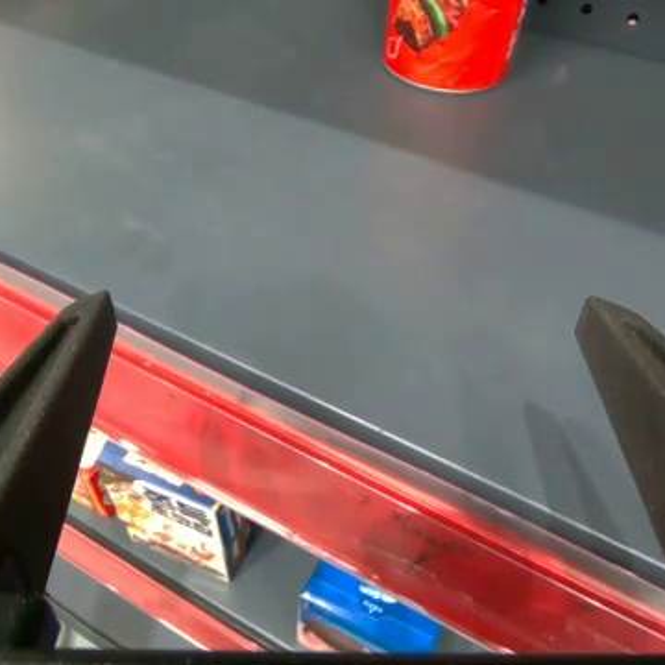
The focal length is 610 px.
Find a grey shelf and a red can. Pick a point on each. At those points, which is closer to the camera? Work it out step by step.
Grey shelf: at (495, 220), depth ≈ 22.4 cm
Red can: at (453, 43), depth ≈ 27.6 cm
Compare the depths: 22.4 < 27.6
Closer: grey shelf
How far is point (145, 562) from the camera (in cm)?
53.7
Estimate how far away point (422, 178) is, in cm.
23.9
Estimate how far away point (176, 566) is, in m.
0.53
